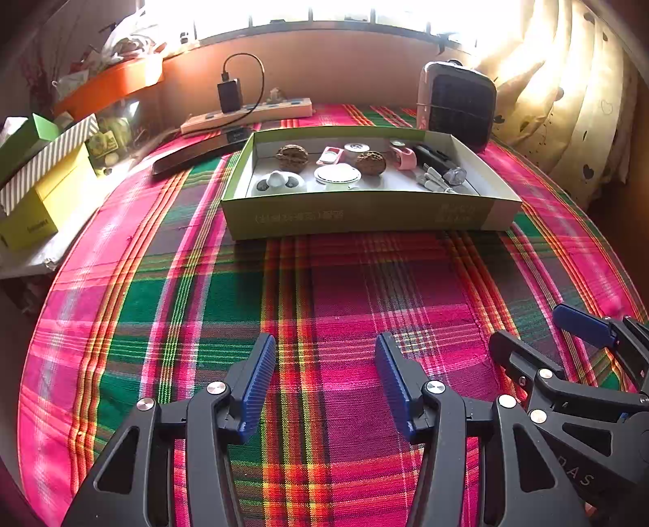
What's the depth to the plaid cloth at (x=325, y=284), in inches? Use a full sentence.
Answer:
The camera is separated from the plaid cloth at (x=325, y=284) by 6.0 in.
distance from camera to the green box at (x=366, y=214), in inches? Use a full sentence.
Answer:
In camera coordinates, the green box at (x=366, y=214) has a depth of 6.6 in.
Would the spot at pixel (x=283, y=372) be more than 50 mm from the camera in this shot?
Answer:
yes
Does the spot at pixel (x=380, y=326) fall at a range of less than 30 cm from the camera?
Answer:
yes
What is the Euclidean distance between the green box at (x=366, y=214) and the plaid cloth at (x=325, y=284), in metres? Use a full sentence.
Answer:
Measured in 3D, the distance from the green box at (x=366, y=214) to the plaid cloth at (x=325, y=284) is 0.056 m.
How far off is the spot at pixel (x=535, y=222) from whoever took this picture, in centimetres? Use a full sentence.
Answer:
The distance between the lens and the spot at pixel (x=535, y=222) is 20.5 cm.
